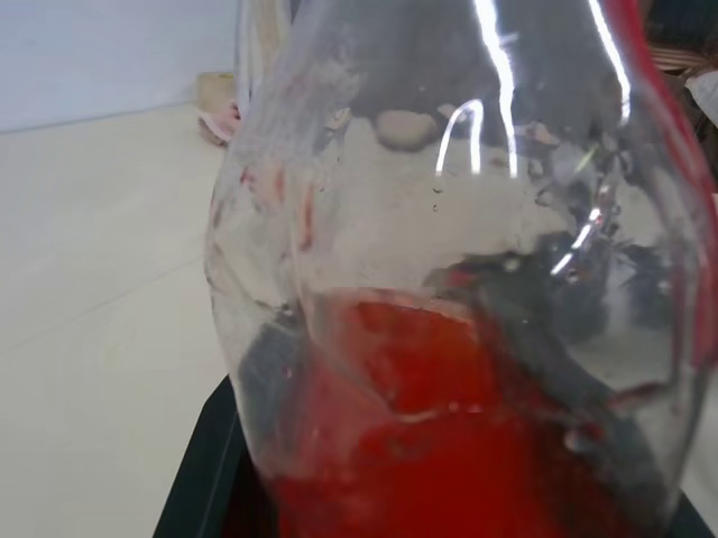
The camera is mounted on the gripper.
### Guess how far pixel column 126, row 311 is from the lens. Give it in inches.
10.8

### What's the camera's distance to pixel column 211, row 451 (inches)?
2.6

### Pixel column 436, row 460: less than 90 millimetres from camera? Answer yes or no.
yes

